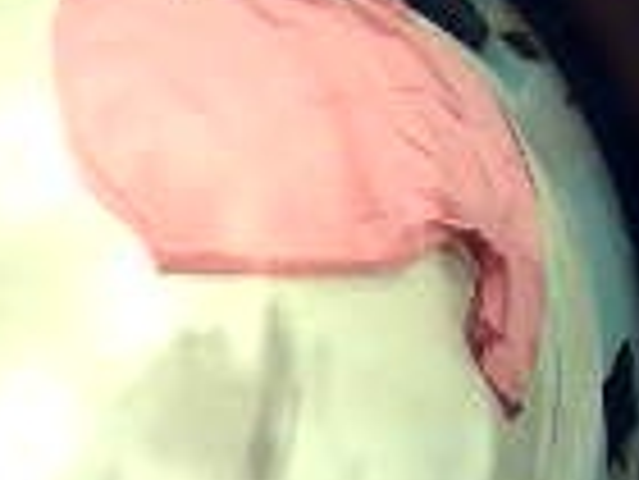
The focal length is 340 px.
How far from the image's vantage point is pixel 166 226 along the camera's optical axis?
26.1 cm

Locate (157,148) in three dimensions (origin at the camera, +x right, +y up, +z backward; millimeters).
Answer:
(-119, 81, -286)

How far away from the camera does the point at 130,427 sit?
0.193m

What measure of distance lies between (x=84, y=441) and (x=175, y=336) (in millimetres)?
104

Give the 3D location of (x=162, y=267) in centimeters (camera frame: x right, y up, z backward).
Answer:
(-10.8, -1.6, -24.4)

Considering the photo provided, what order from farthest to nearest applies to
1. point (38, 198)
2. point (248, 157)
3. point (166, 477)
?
point (248, 157)
point (38, 198)
point (166, 477)

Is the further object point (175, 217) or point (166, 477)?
point (175, 217)

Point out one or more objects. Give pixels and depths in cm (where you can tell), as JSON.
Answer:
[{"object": "table", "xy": [125, 381], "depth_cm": 20.3}, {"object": "garment", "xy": [308, 107]}]

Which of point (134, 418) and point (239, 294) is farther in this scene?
point (239, 294)

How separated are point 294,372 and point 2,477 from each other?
0.790ft

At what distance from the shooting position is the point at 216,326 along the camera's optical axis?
0.815 ft

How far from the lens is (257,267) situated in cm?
28.0

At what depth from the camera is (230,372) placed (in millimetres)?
241

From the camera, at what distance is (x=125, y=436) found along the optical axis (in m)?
0.189

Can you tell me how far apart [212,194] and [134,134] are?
0.083m

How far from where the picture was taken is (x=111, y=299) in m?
0.221

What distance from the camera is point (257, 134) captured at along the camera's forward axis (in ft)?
1.091

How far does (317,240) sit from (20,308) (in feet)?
0.793
